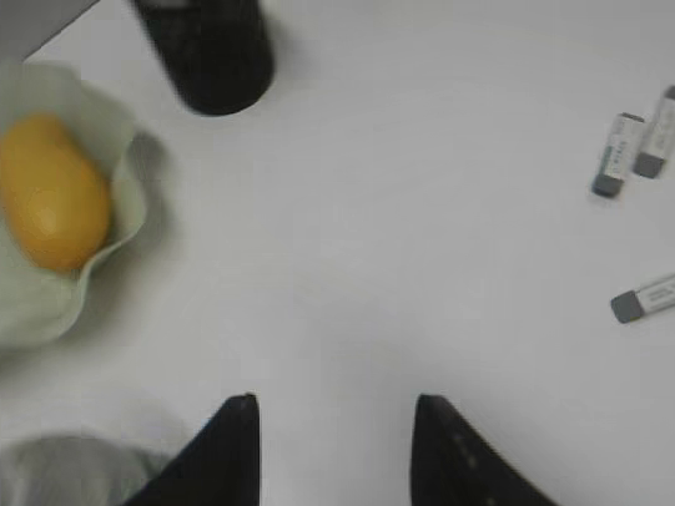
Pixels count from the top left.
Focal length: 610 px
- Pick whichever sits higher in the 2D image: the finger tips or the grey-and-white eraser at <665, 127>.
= The grey-and-white eraser at <665, 127>.
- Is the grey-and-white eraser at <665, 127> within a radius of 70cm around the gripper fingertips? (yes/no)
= Yes.
